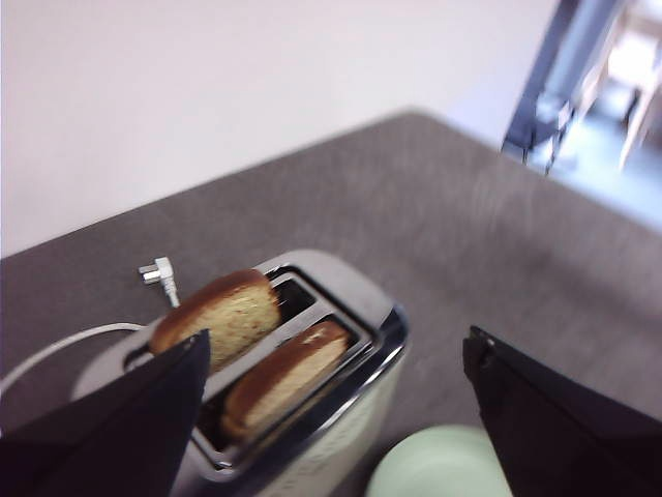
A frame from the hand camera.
end effector centering move for the bread at pixel (279, 380): 1.6 in left and 5.2 in down.
gripper translation to the toaster: 1.0 in left, 6.6 in down and 5.2 in forward.
forward distance from the fingertips along the gripper's pointing direction to the bread at pixel (279, 380): 6.4 in.
